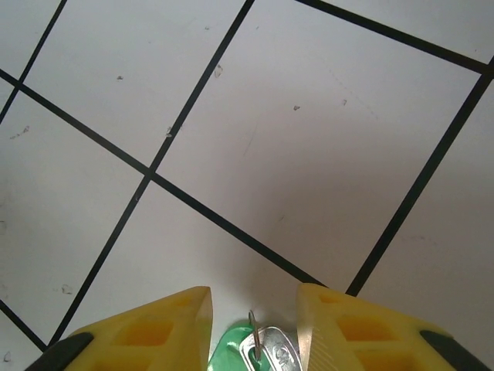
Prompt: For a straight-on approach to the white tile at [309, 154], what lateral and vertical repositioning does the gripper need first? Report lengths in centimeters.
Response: right 2.3 / up 2.9

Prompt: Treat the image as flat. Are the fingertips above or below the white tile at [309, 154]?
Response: below

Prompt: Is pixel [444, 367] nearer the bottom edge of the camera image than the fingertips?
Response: yes

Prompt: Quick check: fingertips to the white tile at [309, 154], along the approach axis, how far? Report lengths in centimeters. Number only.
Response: 4.9

